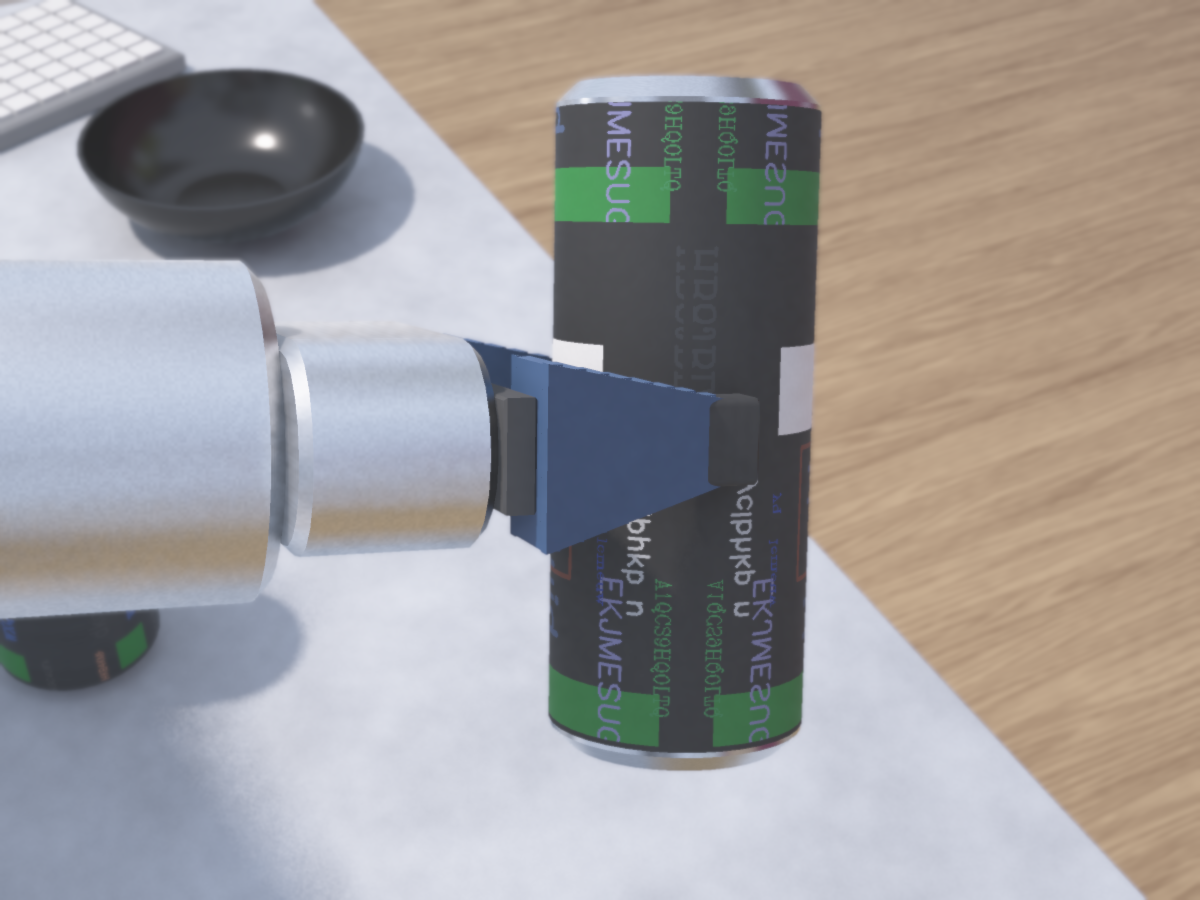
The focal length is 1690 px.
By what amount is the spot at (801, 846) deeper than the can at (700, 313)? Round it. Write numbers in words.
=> Thirty-two centimetres.
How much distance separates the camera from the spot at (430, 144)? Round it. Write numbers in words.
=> One hundred three centimetres.
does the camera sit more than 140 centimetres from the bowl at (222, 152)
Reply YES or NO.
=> NO.
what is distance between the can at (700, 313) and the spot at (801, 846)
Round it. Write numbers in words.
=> Thirty-seven centimetres.
